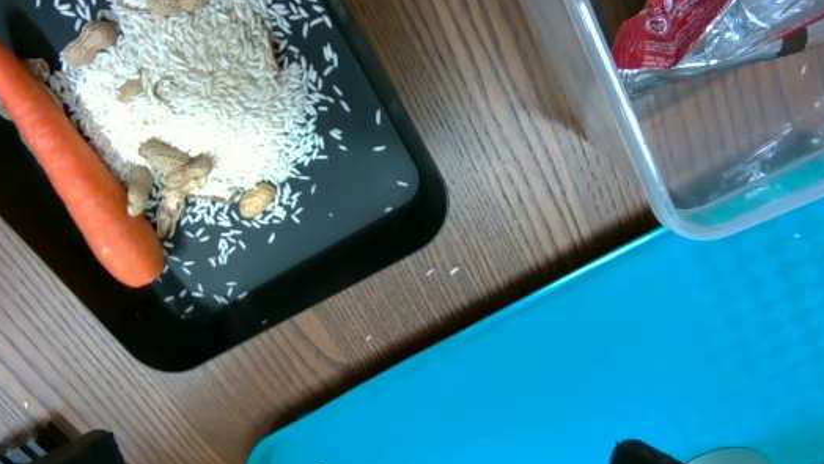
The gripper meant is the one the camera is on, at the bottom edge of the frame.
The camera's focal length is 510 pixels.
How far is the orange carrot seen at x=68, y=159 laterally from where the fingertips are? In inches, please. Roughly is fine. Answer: From here, 6 in left.
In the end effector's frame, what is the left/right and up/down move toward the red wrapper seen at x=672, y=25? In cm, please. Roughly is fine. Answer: You'd move 12 cm right and 7 cm up.
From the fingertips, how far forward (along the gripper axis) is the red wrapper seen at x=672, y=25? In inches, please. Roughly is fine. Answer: Roughly 6 in ahead of the tips.
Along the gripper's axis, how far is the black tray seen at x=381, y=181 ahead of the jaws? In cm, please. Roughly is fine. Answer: 19 cm in the pointing direction.
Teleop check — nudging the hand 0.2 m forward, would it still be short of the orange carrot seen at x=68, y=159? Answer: No.
